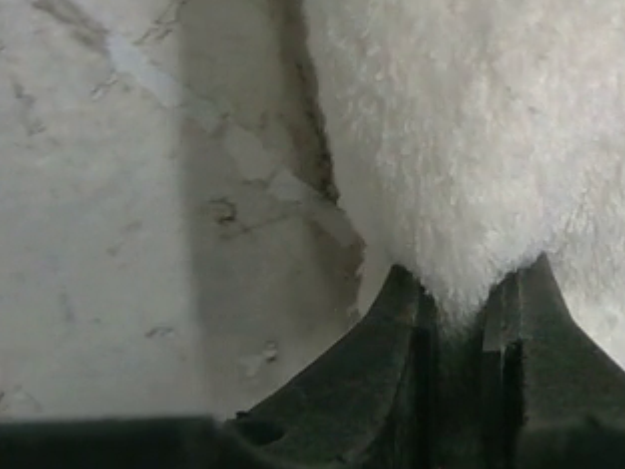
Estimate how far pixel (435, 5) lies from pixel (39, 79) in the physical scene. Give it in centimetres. Straight line: 7.9 centimetres.
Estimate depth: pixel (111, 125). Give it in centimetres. Somewhere near 17.4 centimetres.
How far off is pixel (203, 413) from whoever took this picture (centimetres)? It's roughly 18.5 centimetres from the lens.
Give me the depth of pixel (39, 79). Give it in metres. Roughly 0.169 metres.
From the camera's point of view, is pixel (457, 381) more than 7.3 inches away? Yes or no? no
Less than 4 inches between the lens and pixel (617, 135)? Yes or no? no
